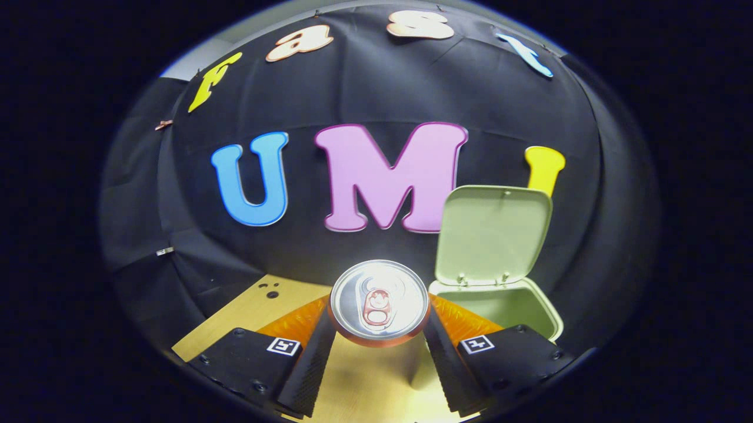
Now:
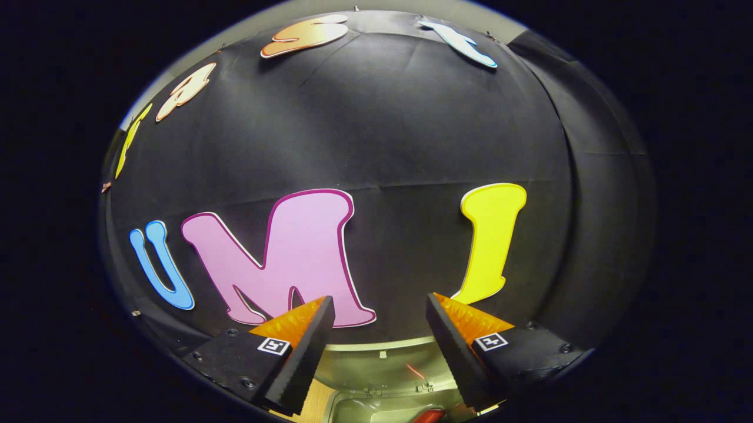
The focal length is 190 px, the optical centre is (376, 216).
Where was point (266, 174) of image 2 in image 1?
[412, 107]
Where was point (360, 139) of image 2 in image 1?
[472, 101]
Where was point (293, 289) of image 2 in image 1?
[410, 188]
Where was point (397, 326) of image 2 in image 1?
hidden
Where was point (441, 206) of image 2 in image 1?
[513, 152]
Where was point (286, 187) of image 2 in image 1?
[423, 117]
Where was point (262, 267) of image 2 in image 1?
[393, 167]
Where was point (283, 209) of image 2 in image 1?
[422, 129]
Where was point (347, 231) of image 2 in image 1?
[460, 151]
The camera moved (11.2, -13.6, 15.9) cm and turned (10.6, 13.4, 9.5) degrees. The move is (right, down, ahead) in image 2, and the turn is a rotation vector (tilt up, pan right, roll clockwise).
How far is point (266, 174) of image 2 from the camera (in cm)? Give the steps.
Match in image 1: (412, 107)
Lens distortion: too large to triangulate
Depth by eye ~ 23.8 cm
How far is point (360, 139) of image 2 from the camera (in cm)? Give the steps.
Match in image 1: (472, 101)
Lens distortion: too large to triangulate
Depth by eye ~ 24.7 cm
